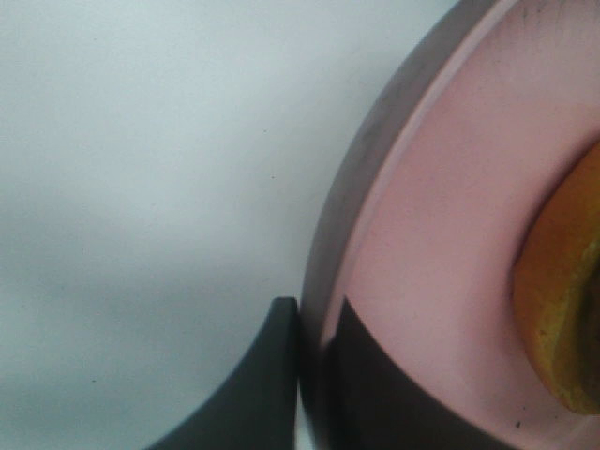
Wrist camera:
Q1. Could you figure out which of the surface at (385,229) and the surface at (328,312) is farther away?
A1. The surface at (385,229)

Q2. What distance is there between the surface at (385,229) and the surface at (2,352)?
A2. 16 cm

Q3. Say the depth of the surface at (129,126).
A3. 19 cm

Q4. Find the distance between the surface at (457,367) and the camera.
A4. 14 cm

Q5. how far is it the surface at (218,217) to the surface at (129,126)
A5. 5 cm

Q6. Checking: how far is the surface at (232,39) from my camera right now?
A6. 20 cm

